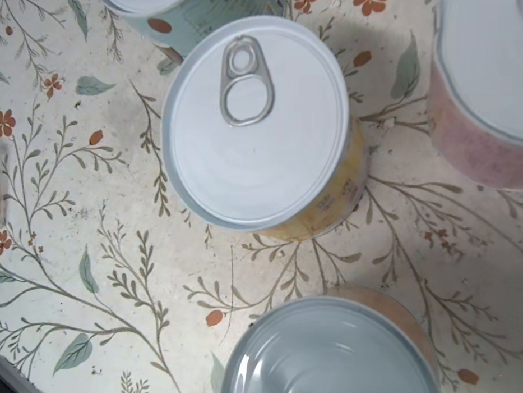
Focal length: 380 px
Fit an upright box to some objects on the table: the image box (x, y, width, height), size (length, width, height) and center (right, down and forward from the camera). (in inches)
- tin can: [163, 16, 204, 225]; [3.0, 2.9, 2.4]; [0.3, -0.7, 6.6] in

